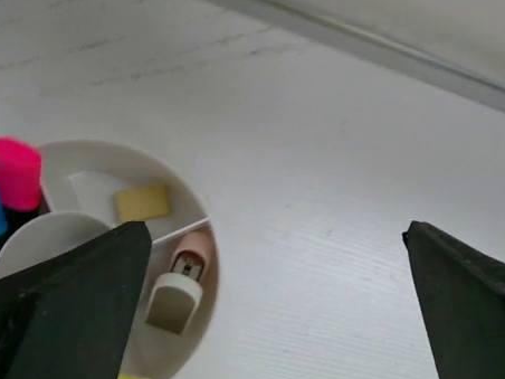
**Question:** With a horizontal ruler's zero at the left edge of the photo, which has the smaller reading, the round white cup or the tan eraser?
(A) the round white cup (B) the tan eraser
**Answer:** A

**Question:** If a tool sweeps the tan eraser rightward in the camera image, does the tan eraser get closer to the round white cup?
(A) yes (B) no
**Answer:** B

